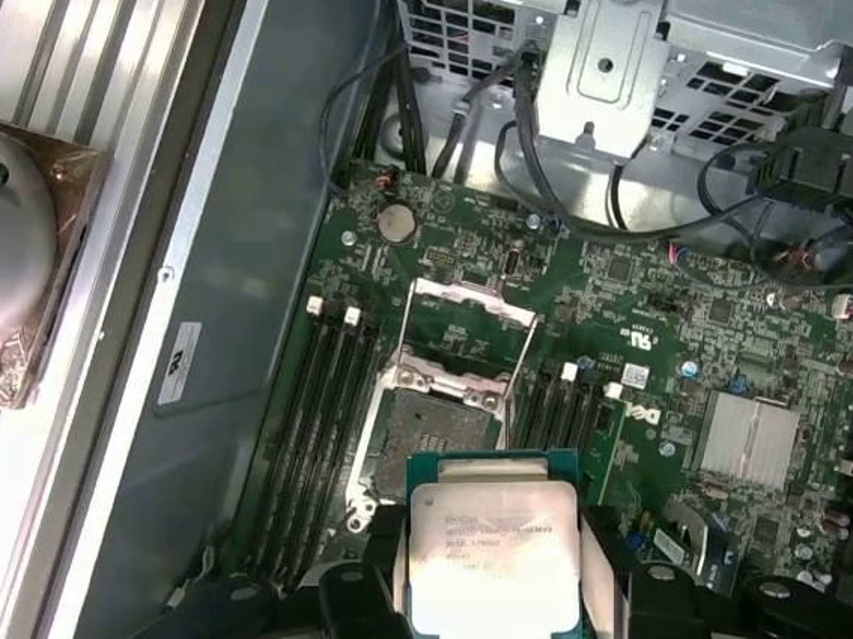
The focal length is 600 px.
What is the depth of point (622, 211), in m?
0.34
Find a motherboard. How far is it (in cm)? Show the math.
Location: (461, 327)
Edges: (283, 360), (846, 519)
Apparent span = √((846 - 283)² + (519 - 360)²) = 585 px
Real span ≈ 30.6 cm
Distance from the camera = focal length · real span / apparent span = 600 · 30.6 / 585 = 31.4 cm
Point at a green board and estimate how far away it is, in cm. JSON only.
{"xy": [622, 316], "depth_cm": 32.1}
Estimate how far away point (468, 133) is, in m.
0.34
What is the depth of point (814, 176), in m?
0.25
